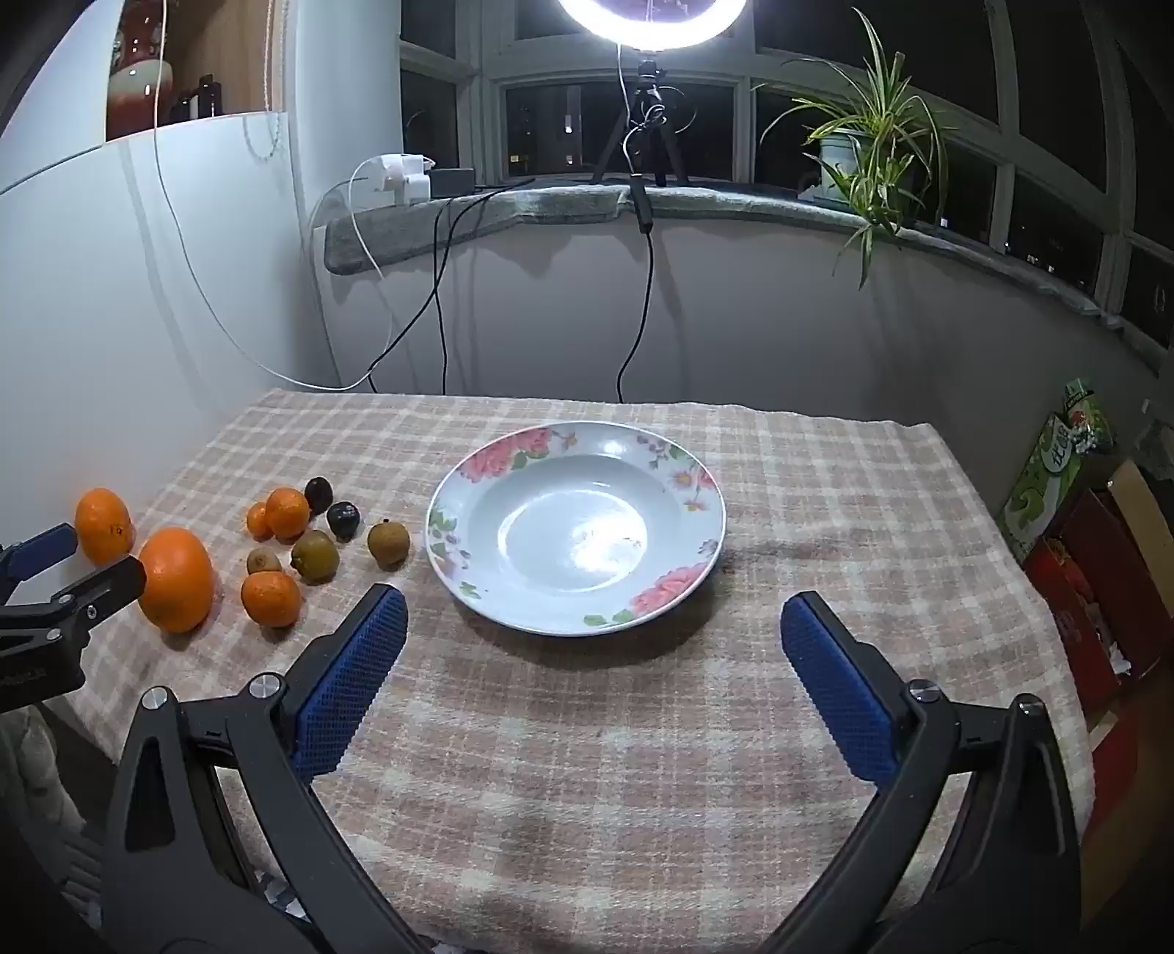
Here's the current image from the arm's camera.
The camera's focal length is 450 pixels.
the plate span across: 0.174 meters
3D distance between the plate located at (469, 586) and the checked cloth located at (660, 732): 0.120 meters
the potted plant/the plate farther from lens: the potted plant
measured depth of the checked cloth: 0.180 meters
